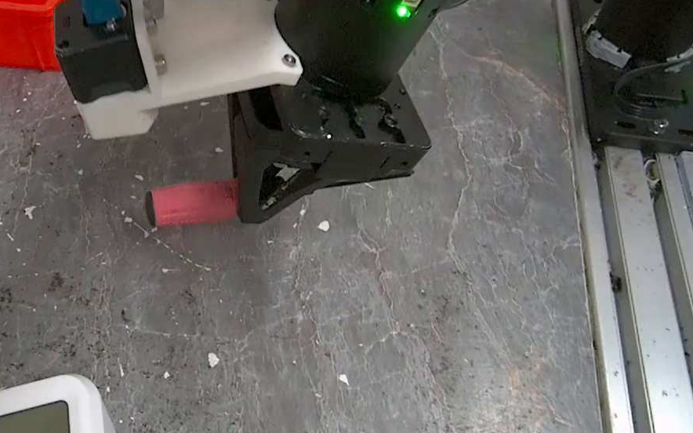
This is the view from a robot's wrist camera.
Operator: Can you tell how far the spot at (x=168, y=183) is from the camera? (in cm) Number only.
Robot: 36.4
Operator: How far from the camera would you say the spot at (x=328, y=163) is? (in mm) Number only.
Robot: 225
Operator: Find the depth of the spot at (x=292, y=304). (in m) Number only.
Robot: 0.319
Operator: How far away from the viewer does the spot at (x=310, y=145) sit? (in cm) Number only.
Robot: 21.3
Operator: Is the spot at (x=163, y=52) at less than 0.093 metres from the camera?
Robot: no
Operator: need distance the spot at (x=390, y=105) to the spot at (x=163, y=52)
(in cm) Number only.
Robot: 9.8
